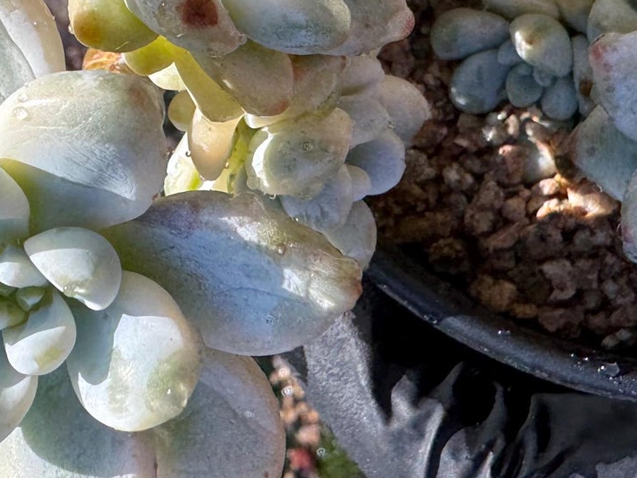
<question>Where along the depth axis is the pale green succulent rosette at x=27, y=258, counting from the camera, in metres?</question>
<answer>Estimated at 0.18 meters.</answer>
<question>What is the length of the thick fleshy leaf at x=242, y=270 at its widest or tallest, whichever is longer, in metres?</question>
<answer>Estimated 0.03 meters.</answer>
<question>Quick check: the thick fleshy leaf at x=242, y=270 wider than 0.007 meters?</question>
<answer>Yes.</answer>
